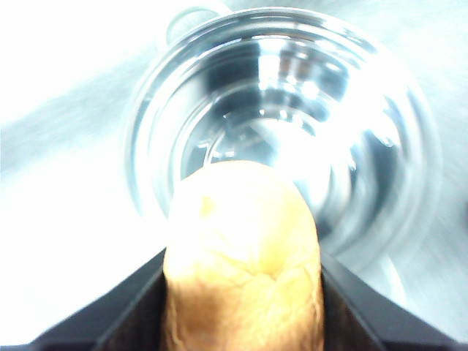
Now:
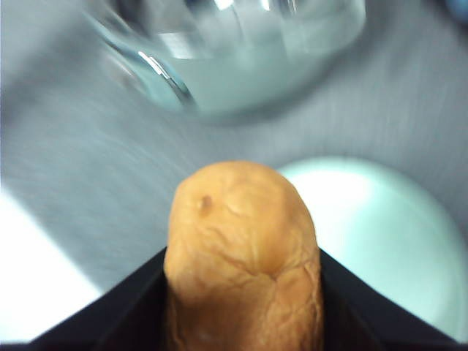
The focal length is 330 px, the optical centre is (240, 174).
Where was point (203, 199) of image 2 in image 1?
moved
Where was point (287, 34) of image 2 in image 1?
hidden
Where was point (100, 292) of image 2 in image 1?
out of view
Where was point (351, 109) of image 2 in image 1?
hidden
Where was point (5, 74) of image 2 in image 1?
[18, 113]
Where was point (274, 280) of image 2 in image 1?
moved
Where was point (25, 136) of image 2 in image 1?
[22, 201]
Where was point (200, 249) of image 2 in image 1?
moved
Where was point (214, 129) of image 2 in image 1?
hidden
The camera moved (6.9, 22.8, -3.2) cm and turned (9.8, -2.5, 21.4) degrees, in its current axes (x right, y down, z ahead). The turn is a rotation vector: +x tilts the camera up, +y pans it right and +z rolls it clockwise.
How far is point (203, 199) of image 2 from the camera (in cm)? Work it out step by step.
In image 1: it moved, so can't triangulate
Estimated depth ≈ 9.2 cm
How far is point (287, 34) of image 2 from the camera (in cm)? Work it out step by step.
In image 1: hidden, so can't triangulate
Estimated depth ≈ 25.6 cm
